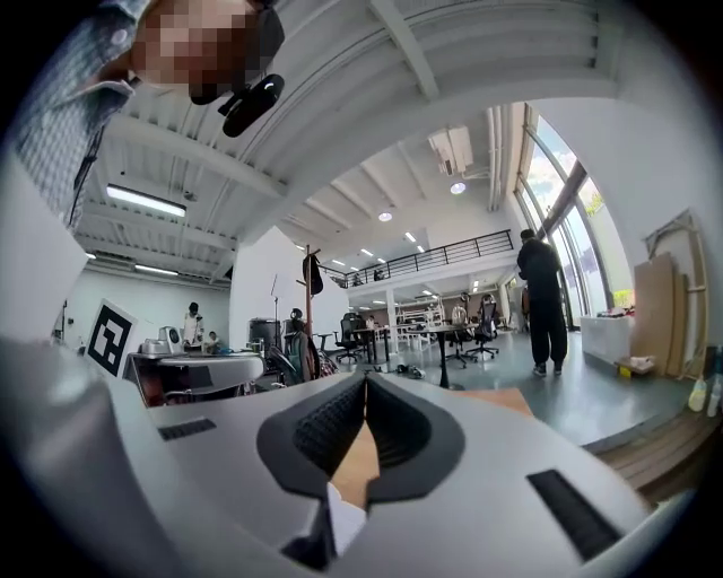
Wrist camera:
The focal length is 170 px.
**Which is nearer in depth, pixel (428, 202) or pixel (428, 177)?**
pixel (428, 177)

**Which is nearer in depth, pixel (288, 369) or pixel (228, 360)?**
pixel (228, 360)

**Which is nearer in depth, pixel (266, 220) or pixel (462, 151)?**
pixel (266, 220)

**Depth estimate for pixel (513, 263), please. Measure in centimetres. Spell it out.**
four hundred fifty-three centimetres

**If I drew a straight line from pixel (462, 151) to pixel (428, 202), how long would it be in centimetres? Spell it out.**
two hundred forty-three centimetres

